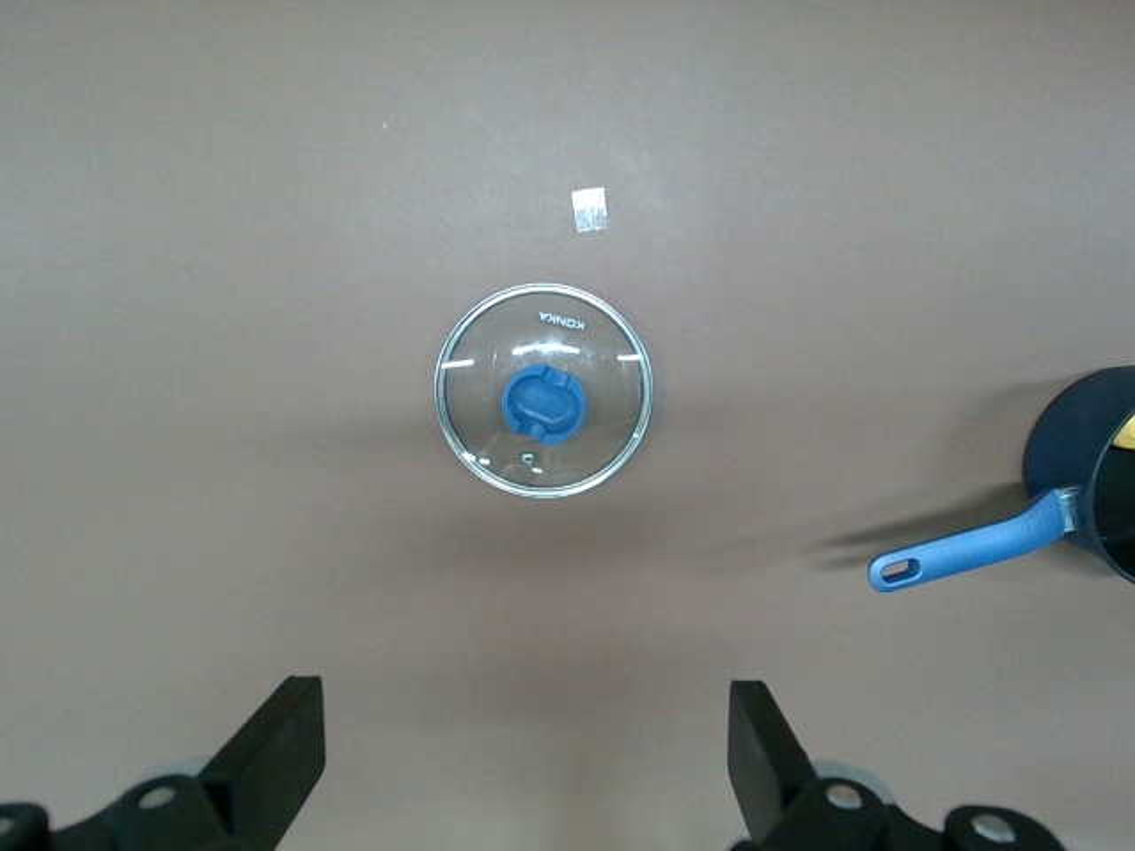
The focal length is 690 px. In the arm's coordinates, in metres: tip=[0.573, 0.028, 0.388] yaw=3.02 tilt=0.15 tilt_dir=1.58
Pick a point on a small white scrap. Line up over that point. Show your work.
Small white scrap: at (589, 202)
Where the gripper would land: (549, 406)
Error right in the image ≈ 0.034 m
Error up in the image ≈ 0.146 m
Image right, in the arm's axes = (cos(yaw), sin(yaw)) = (cos(3.02), sin(3.02)) = (-0.993, 0.121)
Image up, in the arm's axes = (-sin(yaw), cos(yaw)) = (-0.121, -0.993)
Move = error right * image right + error up * image up = 0.034 * (-0.993, 0.121) + 0.146 * (-0.121, -0.993) = (-0.051, -0.141) m
Target = tip + move = (0.573, 0.028) + (-0.051, -0.141) = (0.522, -0.113) m
Length of the move = sqrt((-0.051)^2 + (-0.141)^2) = 0.150 m
Lined up already (within 0.02 m)? 0.150 >= 0.02, so no
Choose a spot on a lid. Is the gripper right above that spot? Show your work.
Lid: at (541, 382)
Where the gripper would land: (549, 406)
Error right in the image ≈ -0.005 m
Error up in the image ≈ 0.018 m
Image right, in the arm's axes = (cos(yaw), sin(yaw)) = (cos(3.02), sin(3.02)) = (-0.993, 0.121)
Image up, in the arm's axes = (-sin(yaw), cos(yaw)) = (-0.121, -0.993)
Move = error right * image right + error up * image up = -0.005 * (-0.993, 0.121) + 0.018 * (-0.121, -0.993) = (0.003, -0.018) m
Target = tip + move = (0.573, 0.028) + (0.003, -0.018) = (0.576, 0.010) m
Length of the move = sqrt(0.003^2 + (-0.018)^2) = 0.018 m
Lined up (within 0.02 m)? 0.018 < 0.02, so yes
